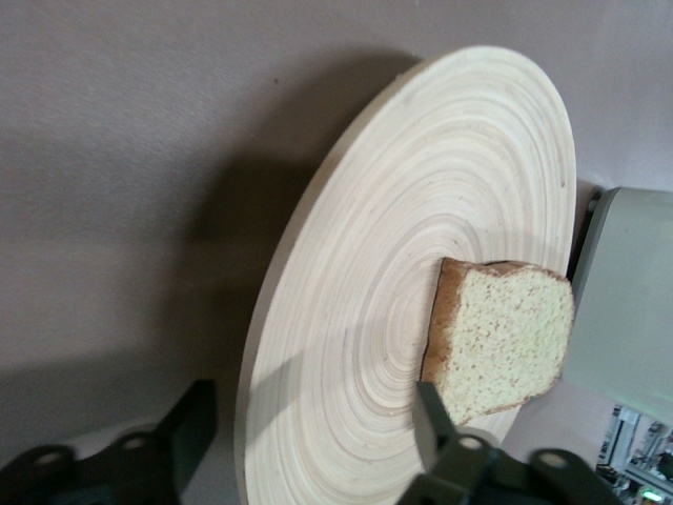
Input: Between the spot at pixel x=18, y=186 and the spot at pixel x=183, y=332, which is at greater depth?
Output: The spot at pixel x=183, y=332.
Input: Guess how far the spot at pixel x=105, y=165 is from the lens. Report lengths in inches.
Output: 5.0 in.
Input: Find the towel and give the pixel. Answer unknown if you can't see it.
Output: unknown
